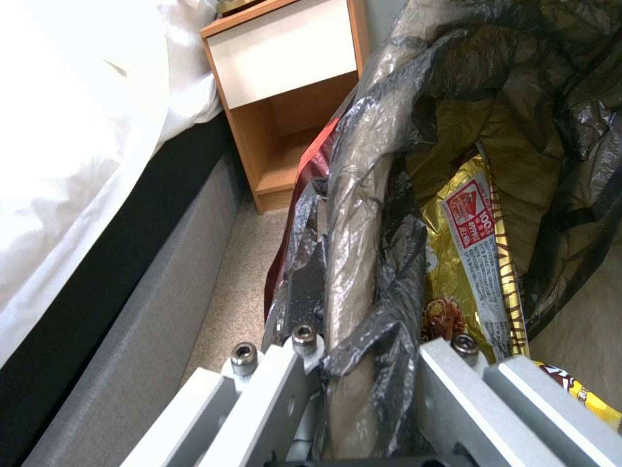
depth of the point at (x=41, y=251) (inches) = 14.0
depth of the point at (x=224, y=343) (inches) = 26.3
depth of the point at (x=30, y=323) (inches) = 13.8
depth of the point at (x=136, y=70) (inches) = 18.8
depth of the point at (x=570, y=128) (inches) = 6.7
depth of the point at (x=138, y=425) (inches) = 20.1
